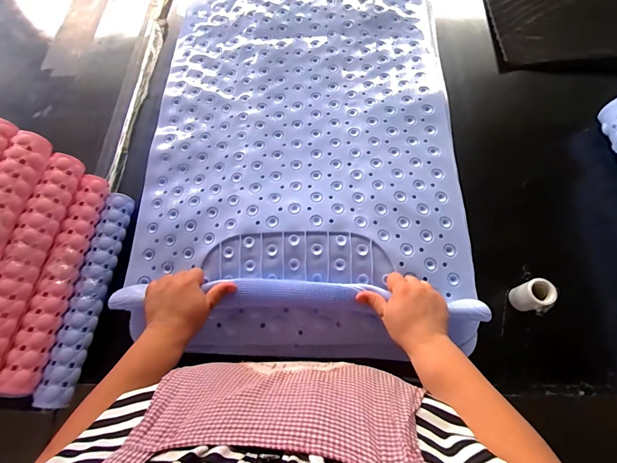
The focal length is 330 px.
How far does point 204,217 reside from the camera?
1.978 ft

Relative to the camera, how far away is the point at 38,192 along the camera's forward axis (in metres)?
0.561

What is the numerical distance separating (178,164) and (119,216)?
14.9cm

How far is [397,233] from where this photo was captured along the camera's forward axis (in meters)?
0.571

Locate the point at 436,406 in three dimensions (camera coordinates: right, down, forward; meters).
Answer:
(0.120, 0.164, 0.313)

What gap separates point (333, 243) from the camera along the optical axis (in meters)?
0.560

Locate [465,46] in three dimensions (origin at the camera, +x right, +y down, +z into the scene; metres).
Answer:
(0.385, -0.452, 0.816)

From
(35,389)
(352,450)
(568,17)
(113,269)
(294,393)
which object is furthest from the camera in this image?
(568,17)

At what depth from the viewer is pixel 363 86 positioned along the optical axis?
0.705 metres

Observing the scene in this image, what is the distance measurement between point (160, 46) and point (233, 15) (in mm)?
214

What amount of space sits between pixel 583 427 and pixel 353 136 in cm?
85.4

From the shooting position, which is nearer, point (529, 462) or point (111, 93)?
point (529, 462)

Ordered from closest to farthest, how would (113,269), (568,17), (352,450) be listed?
(352,450) < (113,269) < (568,17)

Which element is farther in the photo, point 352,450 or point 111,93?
point 111,93

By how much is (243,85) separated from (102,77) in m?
0.392

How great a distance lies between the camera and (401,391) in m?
0.320

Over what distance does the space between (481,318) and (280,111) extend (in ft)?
1.751

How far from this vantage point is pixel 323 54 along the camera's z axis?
740mm

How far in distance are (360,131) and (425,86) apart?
0.177 metres

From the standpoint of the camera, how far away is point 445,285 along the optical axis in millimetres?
552

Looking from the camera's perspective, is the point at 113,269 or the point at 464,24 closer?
the point at 113,269

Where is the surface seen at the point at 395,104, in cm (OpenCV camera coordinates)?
(17.7, -25.9, 68.0)

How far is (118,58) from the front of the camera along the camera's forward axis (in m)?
0.841
